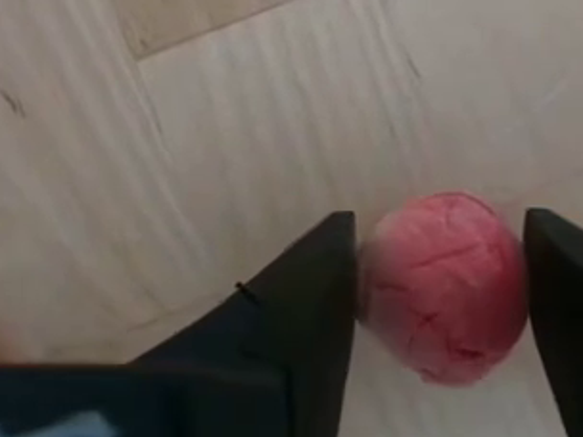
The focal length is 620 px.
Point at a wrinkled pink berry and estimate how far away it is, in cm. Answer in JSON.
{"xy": [442, 282], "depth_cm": 9.5}
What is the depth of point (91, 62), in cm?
11.6
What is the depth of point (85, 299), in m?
0.114
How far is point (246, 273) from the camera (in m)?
0.116
